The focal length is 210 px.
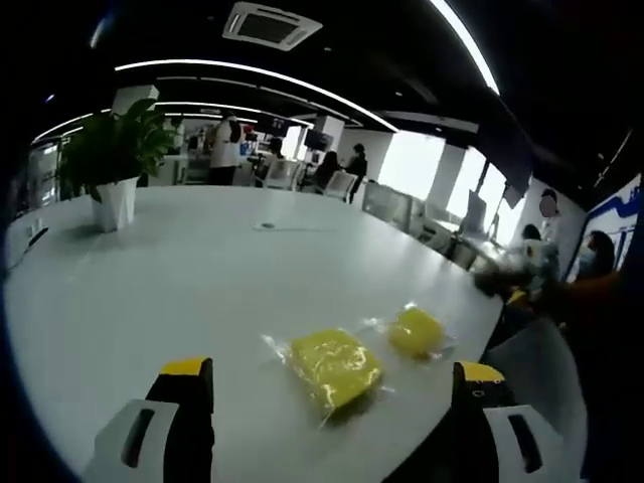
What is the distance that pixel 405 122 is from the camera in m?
4.364

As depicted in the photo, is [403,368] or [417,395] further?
[403,368]

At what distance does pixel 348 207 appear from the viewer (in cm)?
118.1

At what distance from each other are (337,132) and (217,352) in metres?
6.991

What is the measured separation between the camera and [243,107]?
5.013 m

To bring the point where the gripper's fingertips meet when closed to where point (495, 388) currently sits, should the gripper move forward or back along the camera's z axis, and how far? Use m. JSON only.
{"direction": "back", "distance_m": 0.066}

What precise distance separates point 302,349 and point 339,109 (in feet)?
20.670

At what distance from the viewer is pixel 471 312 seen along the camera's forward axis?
0.463 meters

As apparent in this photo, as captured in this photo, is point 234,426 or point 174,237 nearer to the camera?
point 234,426

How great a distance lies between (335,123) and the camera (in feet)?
18.275

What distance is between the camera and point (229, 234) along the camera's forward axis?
1.538 feet

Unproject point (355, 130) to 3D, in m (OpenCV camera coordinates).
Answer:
(0.728, -4.319, 5.908)

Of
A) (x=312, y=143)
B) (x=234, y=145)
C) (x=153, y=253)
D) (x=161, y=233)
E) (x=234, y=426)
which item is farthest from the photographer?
(x=312, y=143)

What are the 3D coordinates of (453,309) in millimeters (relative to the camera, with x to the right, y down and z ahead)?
(291, 111, 452)

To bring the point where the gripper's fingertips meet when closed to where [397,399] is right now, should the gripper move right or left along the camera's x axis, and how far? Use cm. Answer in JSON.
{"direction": "right", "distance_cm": 8.0}

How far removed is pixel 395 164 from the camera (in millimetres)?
5071

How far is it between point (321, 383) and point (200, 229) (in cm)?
46.1

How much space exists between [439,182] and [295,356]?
5.191 m

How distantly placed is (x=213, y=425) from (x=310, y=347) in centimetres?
13.1

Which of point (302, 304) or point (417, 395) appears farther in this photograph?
point (302, 304)

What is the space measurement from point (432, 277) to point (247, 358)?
0.553 meters

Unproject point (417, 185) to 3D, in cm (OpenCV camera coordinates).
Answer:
(206.3, -192.1, 471.7)

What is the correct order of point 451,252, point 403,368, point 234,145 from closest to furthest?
1. point 403,368
2. point 451,252
3. point 234,145

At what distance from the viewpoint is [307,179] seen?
3.673m

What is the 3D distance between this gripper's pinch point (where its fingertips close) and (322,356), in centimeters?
8.8

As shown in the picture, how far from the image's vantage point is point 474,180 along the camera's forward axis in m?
3.644

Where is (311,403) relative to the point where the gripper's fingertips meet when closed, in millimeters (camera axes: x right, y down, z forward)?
(-20, 93, 62)
